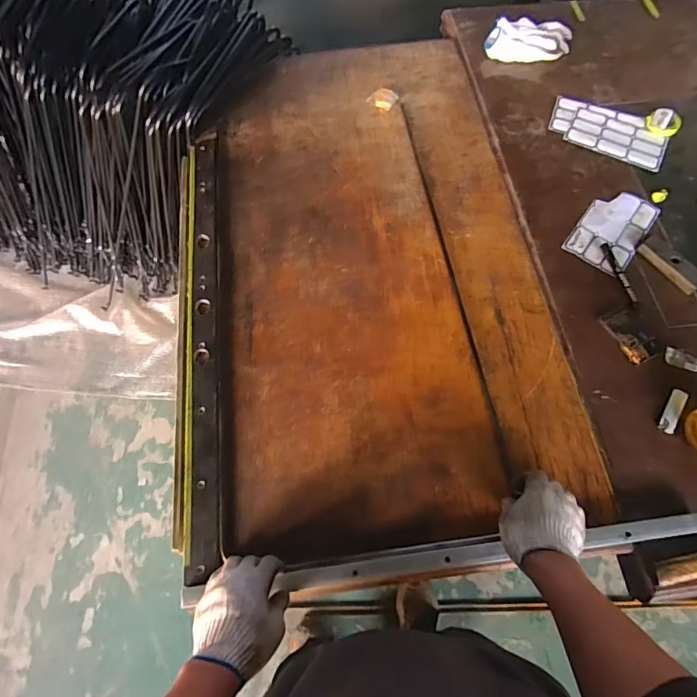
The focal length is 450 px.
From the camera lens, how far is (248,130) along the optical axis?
102.9 centimetres

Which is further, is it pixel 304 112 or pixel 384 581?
pixel 304 112

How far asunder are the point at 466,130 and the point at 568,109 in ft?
0.838

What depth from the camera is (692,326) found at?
0.804 metres

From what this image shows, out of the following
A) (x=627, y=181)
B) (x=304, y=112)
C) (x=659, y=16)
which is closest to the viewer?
(x=627, y=181)

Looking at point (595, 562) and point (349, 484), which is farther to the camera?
point (595, 562)

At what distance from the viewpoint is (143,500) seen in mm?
1424

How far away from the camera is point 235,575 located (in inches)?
22.13

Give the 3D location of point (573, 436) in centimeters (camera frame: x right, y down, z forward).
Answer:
(35.9, 14.1, 71.5)

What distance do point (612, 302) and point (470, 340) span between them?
27.3 centimetres

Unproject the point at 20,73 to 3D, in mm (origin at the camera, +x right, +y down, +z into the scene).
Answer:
(-761, -639, 1077)

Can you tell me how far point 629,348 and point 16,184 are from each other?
69.08 inches

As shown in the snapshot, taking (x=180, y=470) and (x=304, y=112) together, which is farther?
(x=304, y=112)

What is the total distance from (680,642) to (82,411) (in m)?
1.925

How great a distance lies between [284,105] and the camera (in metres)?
1.070

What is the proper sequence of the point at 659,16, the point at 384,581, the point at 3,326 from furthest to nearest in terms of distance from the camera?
the point at 3,326, the point at 659,16, the point at 384,581

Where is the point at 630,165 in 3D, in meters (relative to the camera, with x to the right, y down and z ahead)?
(0.606, -0.393, 0.974)

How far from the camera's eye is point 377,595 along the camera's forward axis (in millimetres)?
1272

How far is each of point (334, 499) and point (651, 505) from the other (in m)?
0.480

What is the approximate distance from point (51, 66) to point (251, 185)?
0.612m

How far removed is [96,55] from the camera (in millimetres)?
1086

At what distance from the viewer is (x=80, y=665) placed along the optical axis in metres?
1.227

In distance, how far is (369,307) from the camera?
0.832 metres
